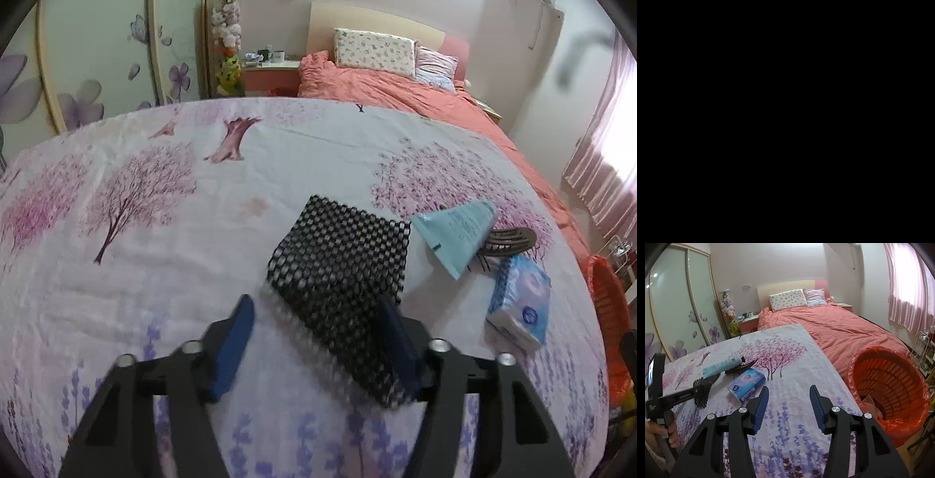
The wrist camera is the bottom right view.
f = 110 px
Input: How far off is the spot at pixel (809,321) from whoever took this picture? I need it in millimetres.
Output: around 1273 mm
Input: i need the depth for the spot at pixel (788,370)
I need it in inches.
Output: around 9.9 in
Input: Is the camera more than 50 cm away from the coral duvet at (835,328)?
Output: yes
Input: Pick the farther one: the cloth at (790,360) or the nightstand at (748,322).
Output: the nightstand
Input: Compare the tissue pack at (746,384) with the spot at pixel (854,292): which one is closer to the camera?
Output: the tissue pack at (746,384)
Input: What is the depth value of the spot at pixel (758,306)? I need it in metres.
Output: around 2.041 m
